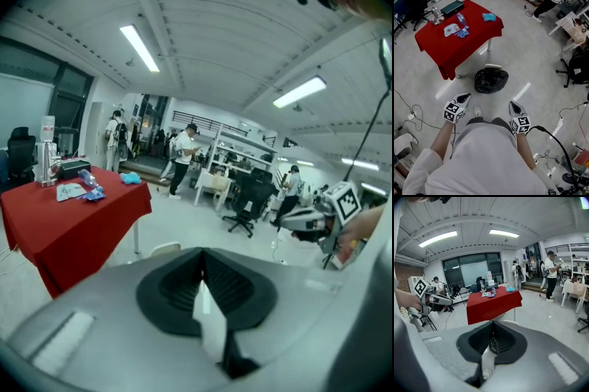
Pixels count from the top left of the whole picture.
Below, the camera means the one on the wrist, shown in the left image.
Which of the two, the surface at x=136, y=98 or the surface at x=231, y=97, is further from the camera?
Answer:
surface at x=136, y=98
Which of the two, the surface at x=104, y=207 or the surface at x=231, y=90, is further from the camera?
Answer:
surface at x=231, y=90
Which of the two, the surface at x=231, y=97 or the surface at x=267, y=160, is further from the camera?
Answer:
surface at x=267, y=160
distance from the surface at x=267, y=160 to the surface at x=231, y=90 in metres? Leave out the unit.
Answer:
2.33
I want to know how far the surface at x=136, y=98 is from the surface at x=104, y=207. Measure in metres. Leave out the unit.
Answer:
5.26
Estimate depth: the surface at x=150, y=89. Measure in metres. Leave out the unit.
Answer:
2.71
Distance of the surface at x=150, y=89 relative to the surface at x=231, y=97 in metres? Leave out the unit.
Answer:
2.55
